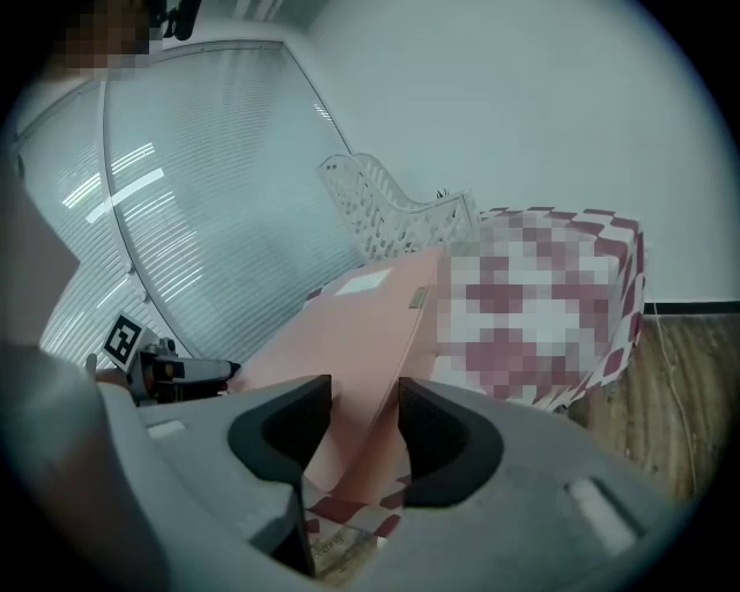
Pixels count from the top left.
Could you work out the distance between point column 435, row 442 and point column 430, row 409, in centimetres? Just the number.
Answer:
1.9
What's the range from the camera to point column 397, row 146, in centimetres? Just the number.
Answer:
77.3
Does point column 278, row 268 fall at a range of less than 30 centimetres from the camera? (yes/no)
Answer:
No.
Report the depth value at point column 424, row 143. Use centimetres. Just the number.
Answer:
69.8
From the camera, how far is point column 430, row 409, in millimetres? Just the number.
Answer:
74
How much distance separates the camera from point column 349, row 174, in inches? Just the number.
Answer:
13.2
